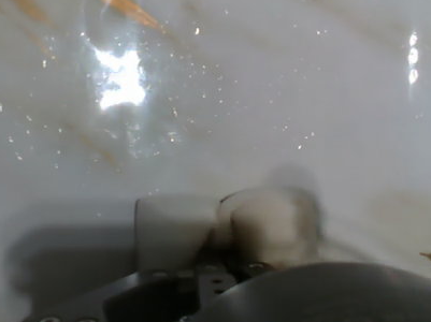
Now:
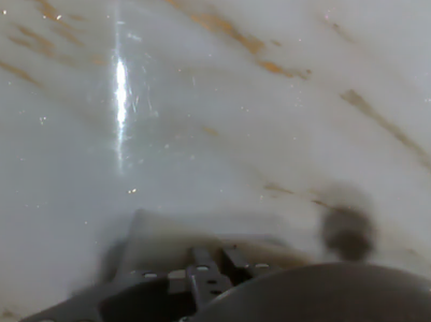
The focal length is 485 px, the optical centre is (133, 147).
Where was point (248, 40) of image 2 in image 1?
out of view
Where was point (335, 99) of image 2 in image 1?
out of view
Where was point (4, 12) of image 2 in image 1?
out of view
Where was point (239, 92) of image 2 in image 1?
out of view
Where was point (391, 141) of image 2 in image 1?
out of view
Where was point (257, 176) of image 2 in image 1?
out of view
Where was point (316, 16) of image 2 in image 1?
out of view
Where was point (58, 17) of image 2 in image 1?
out of view
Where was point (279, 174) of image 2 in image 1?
out of view
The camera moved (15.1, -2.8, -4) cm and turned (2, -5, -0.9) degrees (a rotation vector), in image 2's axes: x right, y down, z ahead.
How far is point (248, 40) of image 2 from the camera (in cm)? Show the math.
Match in image 1: out of view, so can't triangulate
Estimated depth ≈ 25.8 cm
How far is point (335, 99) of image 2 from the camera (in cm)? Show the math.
Match in image 1: out of view, so can't triangulate
Estimated depth ≈ 25.7 cm
